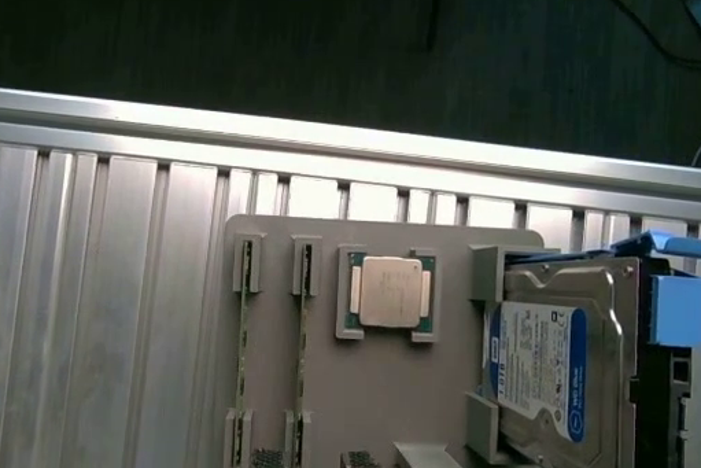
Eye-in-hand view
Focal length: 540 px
The hard drive at column 589, row 397 or the square silver processor at column 391, row 280: which one is nearer the camera? Format: JSON
=> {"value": "hard drive"}
0.06 meters of clearance, enough for the square silver processor at column 391, row 280? Format: JSON
=> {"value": true}
How far is the hard drive at column 589, row 397 located from the square silver processor at column 391, row 280? Report lengths in meters. Round it. Format: JSON
=> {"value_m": 0.13}
